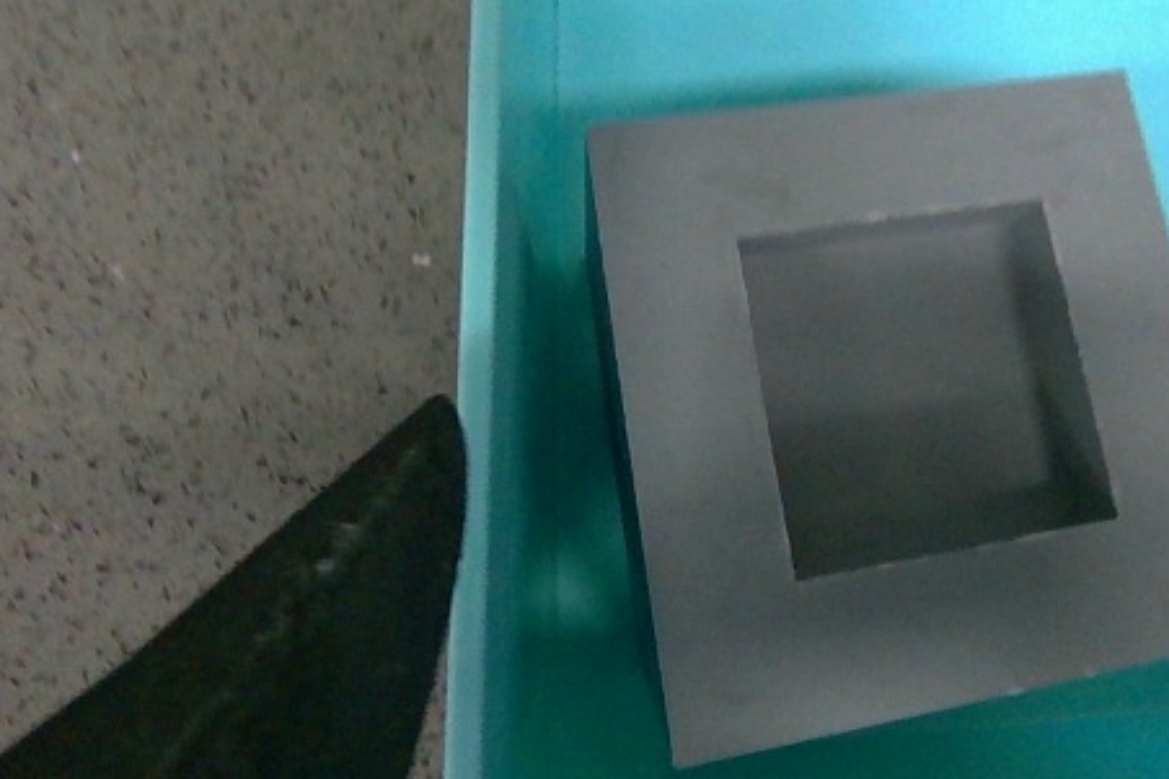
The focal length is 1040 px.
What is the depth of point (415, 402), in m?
0.221
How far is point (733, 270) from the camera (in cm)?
15.0
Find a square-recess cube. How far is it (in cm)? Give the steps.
Position in the image: (919, 428)
Edge pixels: (843, 102), (974, 699)
Size in the image = √((974 − 843)² + (699 − 102)²) = 611 px
Physical size ≈ 8.8 cm
Depth = focal length × physical size ÷ size in the image = 1040 × 8.8 ÷ 611 = 15.0 cm
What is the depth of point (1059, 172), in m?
0.166
